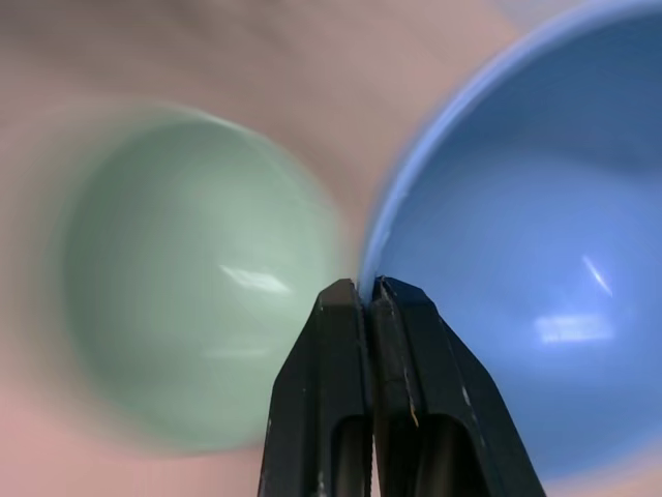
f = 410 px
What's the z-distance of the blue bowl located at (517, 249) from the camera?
approximately 130 millimetres
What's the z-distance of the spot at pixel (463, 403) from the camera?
approximately 61 millimetres
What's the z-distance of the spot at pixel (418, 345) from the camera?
approximately 68 millimetres
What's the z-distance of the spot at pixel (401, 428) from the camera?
approximately 61 millimetres
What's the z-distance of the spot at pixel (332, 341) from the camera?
approximately 69 millimetres
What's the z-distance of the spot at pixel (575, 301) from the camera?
approximately 138 millimetres
